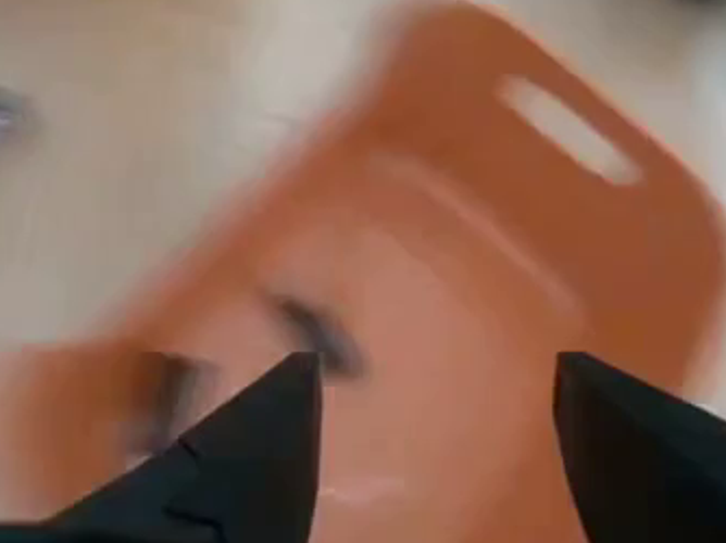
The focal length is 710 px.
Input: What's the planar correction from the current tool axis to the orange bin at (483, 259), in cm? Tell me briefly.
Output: Move 3.4 cm to the right and 4.3 cm down.
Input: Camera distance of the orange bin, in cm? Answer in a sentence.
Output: The picture puts the orange bin at a depth of 28.2 cm.
